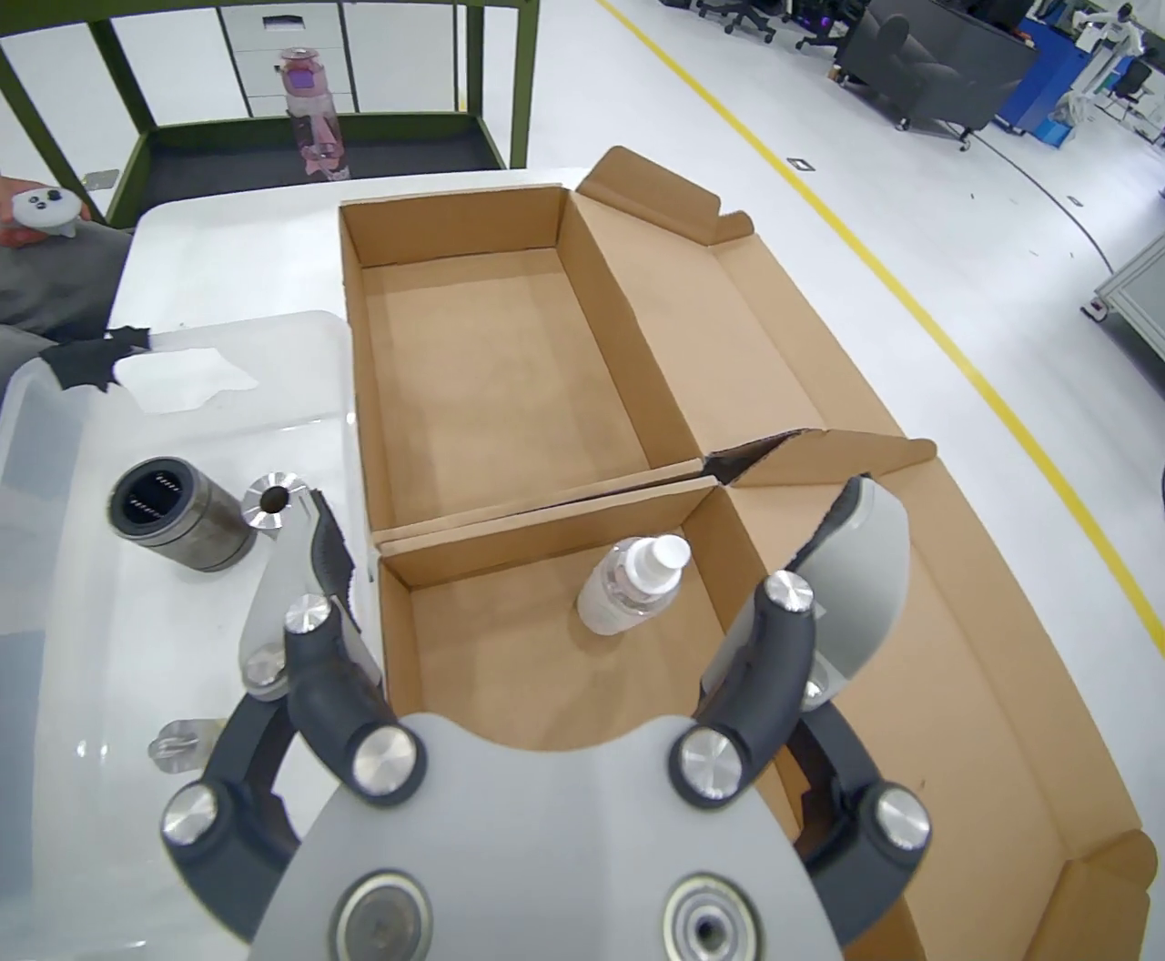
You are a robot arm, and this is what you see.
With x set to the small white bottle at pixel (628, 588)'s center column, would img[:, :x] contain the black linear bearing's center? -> Yes
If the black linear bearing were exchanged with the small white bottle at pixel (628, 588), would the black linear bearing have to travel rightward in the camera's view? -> Yes
